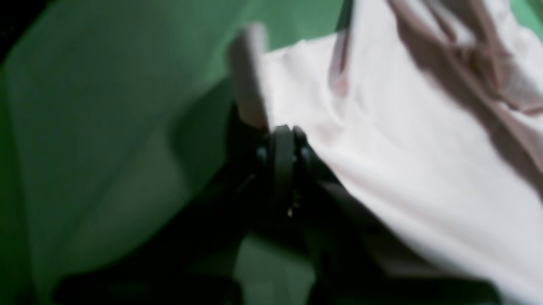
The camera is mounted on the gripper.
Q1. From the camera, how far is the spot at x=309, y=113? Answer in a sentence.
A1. The scene depth at the spot at x=309, y=113 is 6.3 inches.

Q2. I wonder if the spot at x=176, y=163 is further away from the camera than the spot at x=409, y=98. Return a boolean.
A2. false

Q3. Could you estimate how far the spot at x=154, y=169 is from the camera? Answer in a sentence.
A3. The spot at x=154, y=169 is at a depth of 5.7 inches.

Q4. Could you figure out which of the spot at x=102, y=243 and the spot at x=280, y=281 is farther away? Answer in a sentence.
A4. Of the spot at x=102, y=243 and the spot at x=280, y=281, the more distant from the viewpoint is the spot at x=280, y=281.

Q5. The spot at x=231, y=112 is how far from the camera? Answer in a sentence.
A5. From the lens, the spot at x=231, y=112 is about 6.3 inches away.

